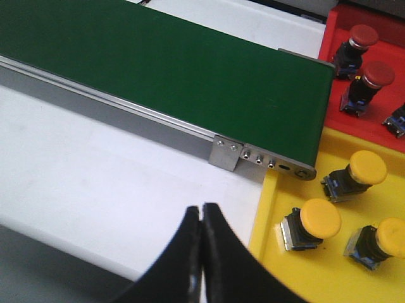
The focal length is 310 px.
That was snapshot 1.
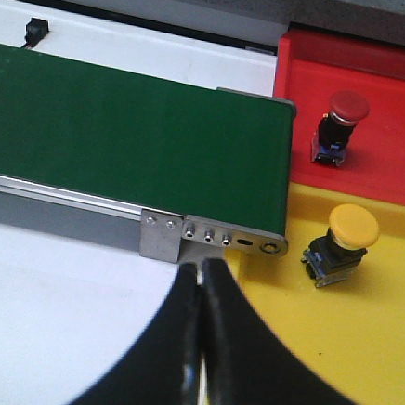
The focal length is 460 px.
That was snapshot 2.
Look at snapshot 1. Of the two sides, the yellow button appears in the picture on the right.
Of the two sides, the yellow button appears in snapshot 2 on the right.
